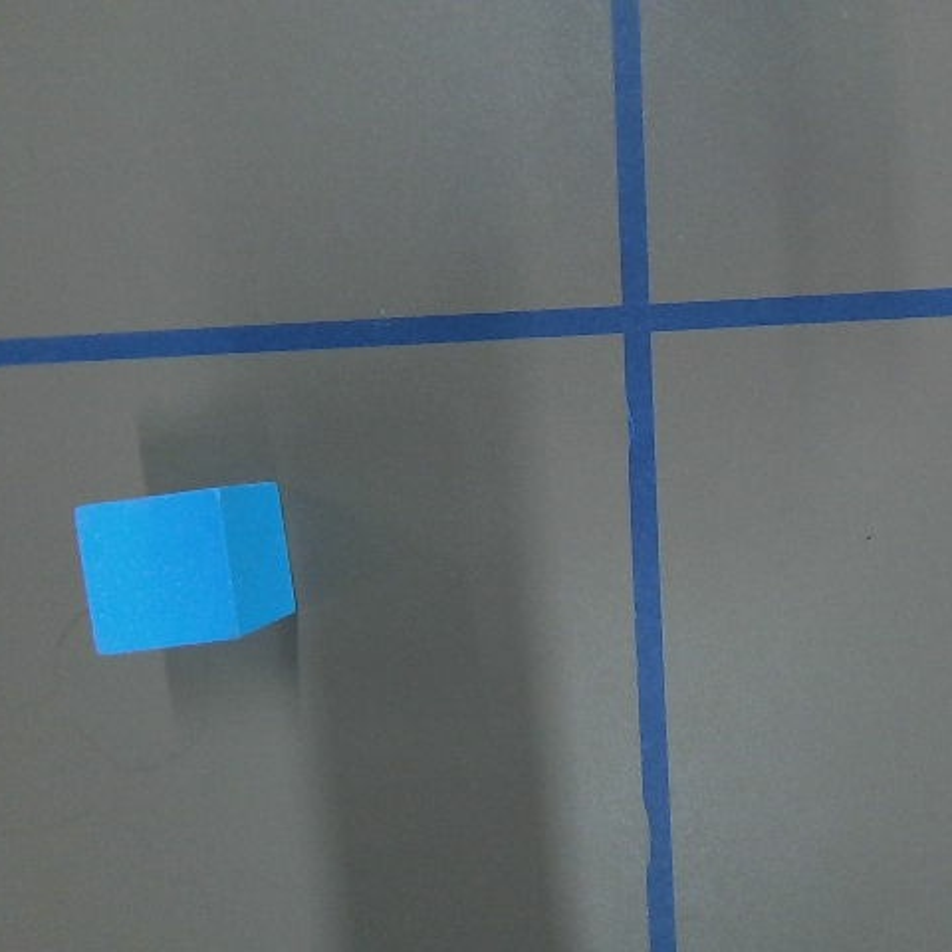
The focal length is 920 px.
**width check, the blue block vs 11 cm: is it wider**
no

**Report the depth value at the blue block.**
29.6 cm.

